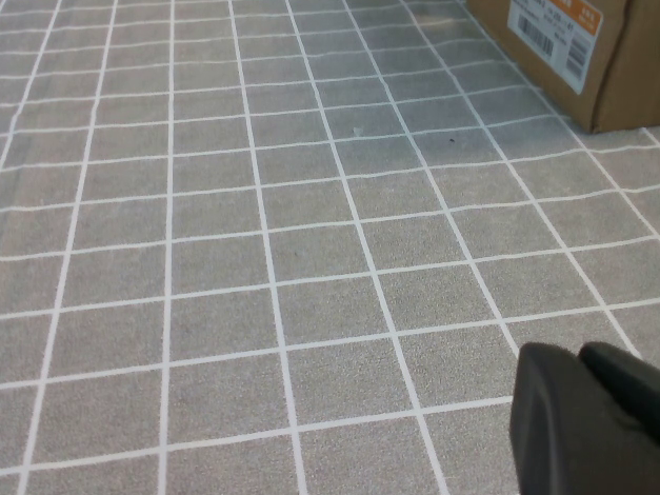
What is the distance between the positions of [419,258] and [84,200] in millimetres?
184

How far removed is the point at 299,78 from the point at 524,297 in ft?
0.789

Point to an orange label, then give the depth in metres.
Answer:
(580, 47), 0.383 metres

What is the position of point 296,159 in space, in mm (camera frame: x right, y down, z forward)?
(-20, -52, 381)

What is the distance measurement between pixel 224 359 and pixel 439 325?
0.095 m

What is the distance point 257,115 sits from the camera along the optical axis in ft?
1.375

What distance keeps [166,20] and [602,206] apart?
1.218 ft

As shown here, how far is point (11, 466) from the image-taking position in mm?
233

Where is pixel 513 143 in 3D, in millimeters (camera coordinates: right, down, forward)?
(111, -63, 393)

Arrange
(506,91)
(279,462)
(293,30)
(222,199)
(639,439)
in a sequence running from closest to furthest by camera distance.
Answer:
1. (639,439)
2. (279,462)
3. (222,199)
4. (506,91)
5. (293,30)

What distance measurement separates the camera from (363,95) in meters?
0.437

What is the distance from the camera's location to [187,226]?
13.20 inches

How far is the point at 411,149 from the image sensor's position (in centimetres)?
38.9

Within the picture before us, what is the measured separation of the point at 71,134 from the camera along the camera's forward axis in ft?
1.316

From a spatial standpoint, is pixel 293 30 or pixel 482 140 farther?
pixel 293 30

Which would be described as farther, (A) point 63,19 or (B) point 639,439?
(A) point 63,19

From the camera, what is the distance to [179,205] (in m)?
0.348

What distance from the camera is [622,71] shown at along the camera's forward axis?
36.4 cm
